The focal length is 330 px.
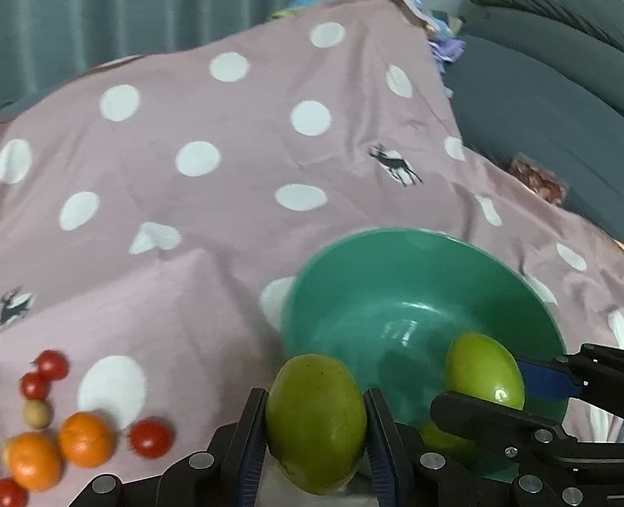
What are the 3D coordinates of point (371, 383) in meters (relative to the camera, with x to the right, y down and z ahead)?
(0.046, 0.099, 0.241)

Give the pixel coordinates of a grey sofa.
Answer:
[564, 103]

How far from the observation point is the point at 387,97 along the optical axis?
55.0 centimetres

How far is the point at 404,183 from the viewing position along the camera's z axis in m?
0.514

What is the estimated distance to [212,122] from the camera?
510 mm

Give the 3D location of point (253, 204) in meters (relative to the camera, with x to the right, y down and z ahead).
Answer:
(-0.075, -0.064, 0.426)

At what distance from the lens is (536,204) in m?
0.524

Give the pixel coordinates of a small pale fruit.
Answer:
(36, 414)

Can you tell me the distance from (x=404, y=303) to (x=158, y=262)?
0.769ft

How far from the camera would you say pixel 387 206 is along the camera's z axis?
45.8cm

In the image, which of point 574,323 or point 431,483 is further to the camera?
point 574,323

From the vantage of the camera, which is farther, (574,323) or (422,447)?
(574,323)

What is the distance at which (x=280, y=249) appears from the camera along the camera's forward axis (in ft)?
1.185

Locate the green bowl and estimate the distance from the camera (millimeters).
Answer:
[320,277], 247 millimeters

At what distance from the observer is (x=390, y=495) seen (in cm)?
6.4

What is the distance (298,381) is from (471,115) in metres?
0.706

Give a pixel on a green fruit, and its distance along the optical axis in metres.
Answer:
(316,429), 0.084 metres

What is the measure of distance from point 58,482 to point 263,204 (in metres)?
0.381

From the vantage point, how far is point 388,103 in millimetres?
552

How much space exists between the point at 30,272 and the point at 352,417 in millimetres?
437

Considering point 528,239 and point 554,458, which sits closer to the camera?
point 554,458
